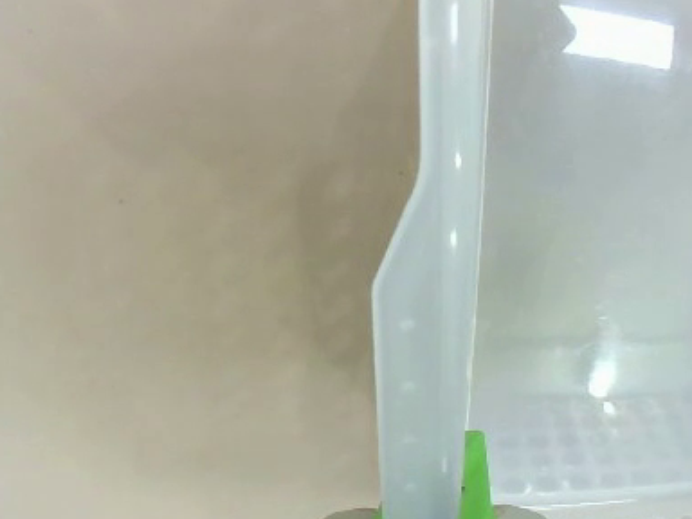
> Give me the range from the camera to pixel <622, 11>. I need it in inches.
~5.0 in
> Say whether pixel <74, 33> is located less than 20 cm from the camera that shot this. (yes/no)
Yes
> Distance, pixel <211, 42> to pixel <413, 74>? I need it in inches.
~1.9 in
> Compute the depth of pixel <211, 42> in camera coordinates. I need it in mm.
~144 mm
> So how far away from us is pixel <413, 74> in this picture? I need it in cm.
~14.3 cm
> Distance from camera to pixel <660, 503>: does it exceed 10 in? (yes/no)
No
